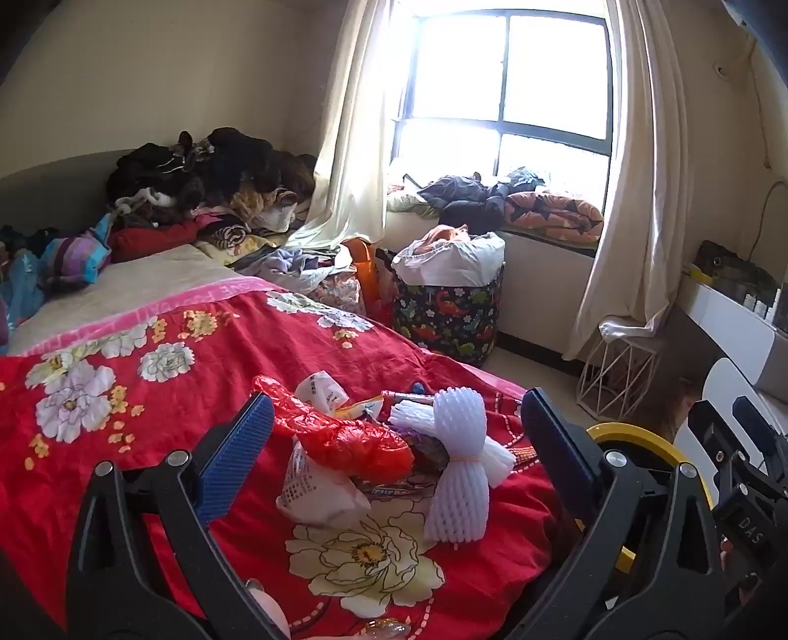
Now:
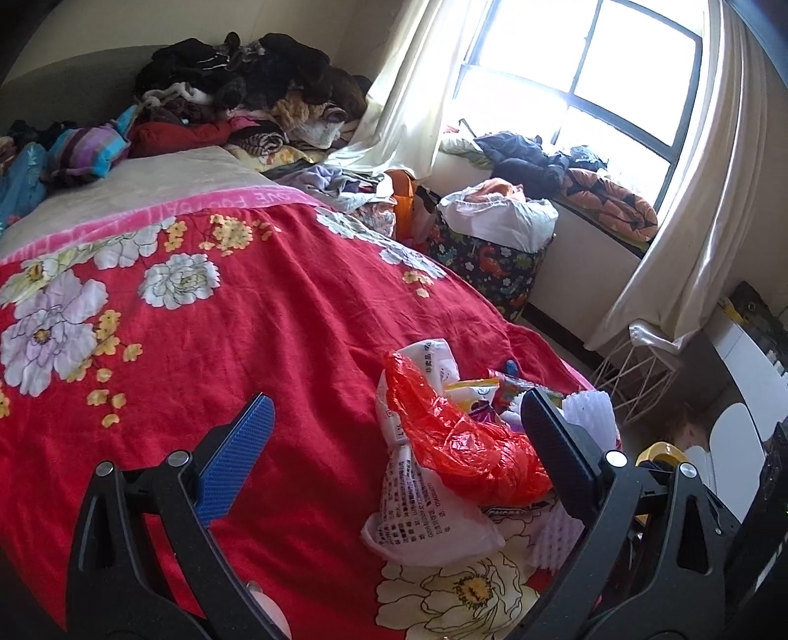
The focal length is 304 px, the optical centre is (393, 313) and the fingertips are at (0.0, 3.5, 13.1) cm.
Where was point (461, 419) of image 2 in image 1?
[310, 415]
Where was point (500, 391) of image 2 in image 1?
[386, 404]
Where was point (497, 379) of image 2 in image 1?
[383, 395]
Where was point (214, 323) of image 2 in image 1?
[191, 387]
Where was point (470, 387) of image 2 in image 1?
[361, 404]
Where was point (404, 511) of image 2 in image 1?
[291, 478]
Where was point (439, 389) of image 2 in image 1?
[323, 405]
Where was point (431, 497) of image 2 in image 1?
[305, 468]
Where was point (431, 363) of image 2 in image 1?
[315, 388]
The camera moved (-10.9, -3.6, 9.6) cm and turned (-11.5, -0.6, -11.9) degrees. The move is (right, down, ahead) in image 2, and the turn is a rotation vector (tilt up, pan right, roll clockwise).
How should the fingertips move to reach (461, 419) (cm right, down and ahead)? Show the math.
Match in image 1: (310, 415)
Lens distortion: too large to triangulate
Depth ≈ 12.9 cm
Right of the camera ≈ 3.1 cm
Down from the camera ≈ 4.8 cm
Offset = (right, down, depth) - fingertips = (3.1, 4.8, 12.9) - (0.0, 3.5, 13.1) = (3.1, 1.3, -0.2) cm
Between the fingers? maybe
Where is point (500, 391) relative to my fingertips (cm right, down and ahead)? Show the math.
Match in image 1: (386, 404)
Lens distortion: small
Without the rotation = (386, 404) rotated by (11.5, 0.6, 11.9) degrees = (378, 338)
Shift in x = 378 - 500 = -122 px
Pixels from centre = 378 - 393 = -15 px
Depth = (focal length * move right - pixels from centre * move ahead) / shift = (304 * (-10.9) - (-15) * 9.6) / (-122) = (-3313.6 - (-144)) / (-122) = -3169.6 / (-122) = 26.0 cm
Right of the camera ≈ 9.8 cm
Down from the camera ≈ 7.2 cm
Offset = (right, down, depth) - fingertips = (9.8, 7.2, 26.0) - (0.0, 3.5, 13.1) = (9.8, 3.7, 12.9) cm
Between the fingers? no
